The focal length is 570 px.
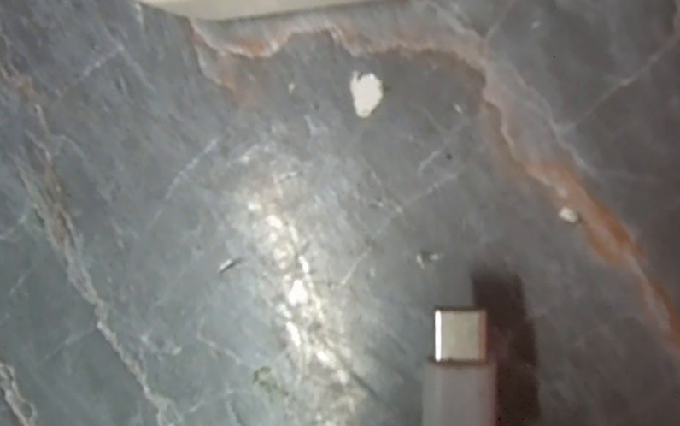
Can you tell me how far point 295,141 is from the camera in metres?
0.10

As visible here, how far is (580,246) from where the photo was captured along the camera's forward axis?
8.9 cm

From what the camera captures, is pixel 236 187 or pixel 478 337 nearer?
pixel 478 337

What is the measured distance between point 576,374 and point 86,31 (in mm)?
101

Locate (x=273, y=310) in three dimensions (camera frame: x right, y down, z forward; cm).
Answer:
(-1.0, 1.6, 10.6)

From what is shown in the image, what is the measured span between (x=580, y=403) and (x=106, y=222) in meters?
0.09

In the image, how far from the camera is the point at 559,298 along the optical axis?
0.09m

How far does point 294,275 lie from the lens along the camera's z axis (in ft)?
0.34

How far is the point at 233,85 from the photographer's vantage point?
10.2cm

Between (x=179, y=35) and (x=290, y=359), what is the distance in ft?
0.18

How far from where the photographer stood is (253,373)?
10.9 cm

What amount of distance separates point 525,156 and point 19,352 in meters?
0.10

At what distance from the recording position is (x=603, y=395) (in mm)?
91

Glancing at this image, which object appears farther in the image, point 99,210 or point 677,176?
point 99,210

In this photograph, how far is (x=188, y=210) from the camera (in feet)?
0.35

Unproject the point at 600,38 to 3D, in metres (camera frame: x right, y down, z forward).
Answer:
(0.041, -0.026, 0.083)

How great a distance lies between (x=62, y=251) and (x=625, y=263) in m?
0.10

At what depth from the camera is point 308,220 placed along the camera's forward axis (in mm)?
102

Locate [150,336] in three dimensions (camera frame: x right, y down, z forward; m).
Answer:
(-0.033, 0.020, 0.114)

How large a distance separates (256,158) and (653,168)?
0.07 metres

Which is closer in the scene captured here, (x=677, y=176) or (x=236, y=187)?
(x=677, y=176)
